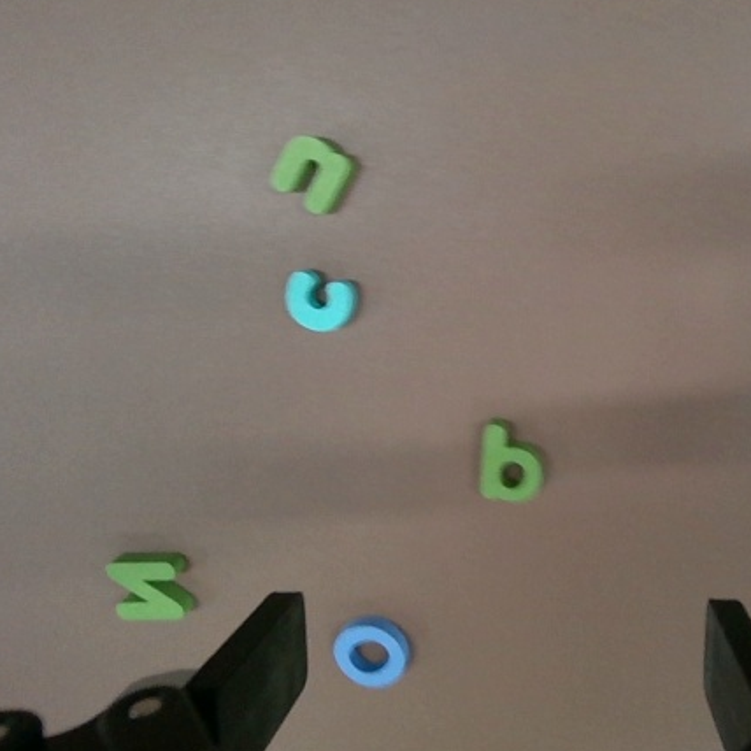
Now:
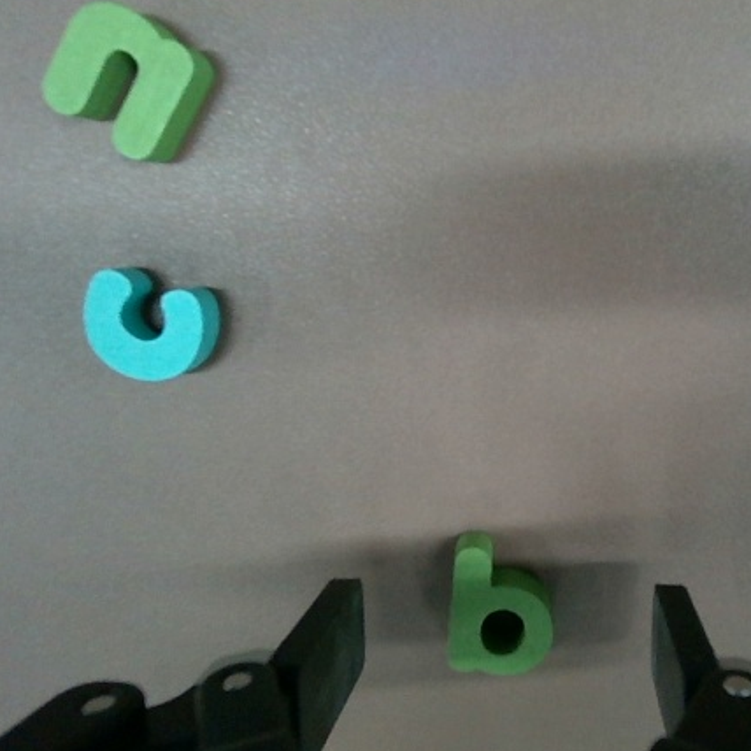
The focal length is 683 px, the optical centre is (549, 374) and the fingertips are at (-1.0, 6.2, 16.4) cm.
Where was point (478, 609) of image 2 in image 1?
[498, 460]
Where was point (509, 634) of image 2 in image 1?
[517, 478]
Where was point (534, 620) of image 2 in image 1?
[531, 468]
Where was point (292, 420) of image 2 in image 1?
[395, 353]
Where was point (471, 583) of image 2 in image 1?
[494, 445]
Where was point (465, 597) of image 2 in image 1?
[492, 454]
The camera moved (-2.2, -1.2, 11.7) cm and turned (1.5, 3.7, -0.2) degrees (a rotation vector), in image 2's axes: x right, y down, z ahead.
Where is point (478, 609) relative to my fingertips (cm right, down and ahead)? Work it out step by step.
In image 1: (498, 460)
Lens distortion: small
Without the rotation = (498, 460) rotated by (-1.5, -3.7, 0.2) degrees = (453, 479)
Parallax in y = 479 − 609 = -130 px
Pixels from centre = 479 − 374 = 105 px
Depth = (focal length × move down − pixels from centre × move ahead) / parallax = (683 × (-1.2) − 105 × 11.7) / (-130) = (-819.6 − 1228.5) / (-130) = -2048.1 / (-130) = 15.8 cm
Right of the camera = (x − centre x) × depth / focal length = (478 − 549) × 15.8 / 683 = -1.6 cm
Down from the camera = (y − centre y) × depth / focal length = (609 − 374) × 15.8 / 683 = 5.4 cm
Offset = (right, down, depth) − fingertips = (-1.6, 5.4, 15.8) − (-1.0, 6.2, 16.4) = (-0.6, -0.8, -0.6) cm
Would the fingertips close on that exact spot? yes
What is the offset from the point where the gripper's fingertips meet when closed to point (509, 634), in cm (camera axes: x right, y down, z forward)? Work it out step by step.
In image 1: (517, 478)
Lens distortion: small
Without the rotation = (517, 478) rotated by (-1.5, -3.7, 0.2) degrees = (472, 497)
Parallax in y = 497 − 634 = -137 px
Pixels from centre = 497 − 374 = 123 px
Depth = (focal length × move down − pixels from centre × move ahead) / parallax = (683 × (-1.2) − 123 × 11.7) / (-137) = (-819.6 − 1439.1) / (-137) = -2258.7 / (-137) = 16.5 cm
Right of the camera = (x − centre x) × depth / focal length = (509 − 549) × 16.5 / 683 = -1.0 cm
Down from the camera = (y − centre y) × depth / focal length = (634 − 374) × 16.5 / 683 = 6.3 cm
Offset = (right, down, depth) − fingertips = (-1.0, 6.3, 16.5) − (-1.0, 6.2, 16.4) = (0.0, 0.1, 0.1) cm
Would the fingertips close on that exact spot? yes
